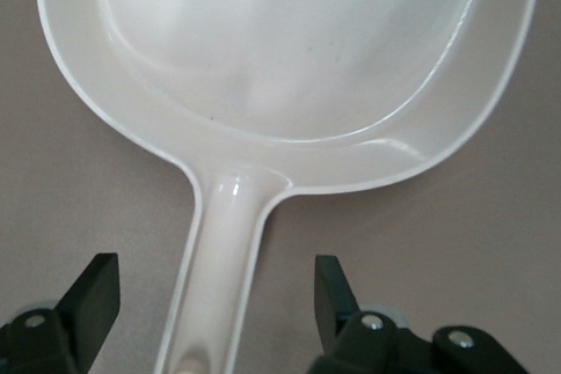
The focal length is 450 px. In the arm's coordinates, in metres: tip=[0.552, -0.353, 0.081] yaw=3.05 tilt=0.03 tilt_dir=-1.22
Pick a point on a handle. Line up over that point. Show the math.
Handle: pixel (215, 277)
Going straight down, the gripper lands at: (220, 260)
Error right in the image ~ -0.002 m
Error up in the image ~ -0.007 m
Image right, in the arm's axes = (cos(yaw), sin(yaw)) = (cos(3.05), sin(3.05)) = (-0.996, 0.091)
Image up, in the arm's axes = (-sin(yaw), cos(yaw)) = (-0.091, -0.996)
Move = error right * image right + error up * image up = -0.002 * (-0.996, 0.091) + (-0.007) * (-0.091, -0.996) = (0.003, 0.007) m
New position = tip + move = (0.552, -0.353) + (0.003, 0.007) = (0.555, -0.346) m
Length of the move = sqrt(0.003**2 + 0.007**2) = 0.008 m
Lined up before the move (within 0.02 m)? 0.008 < 0.02, so yes
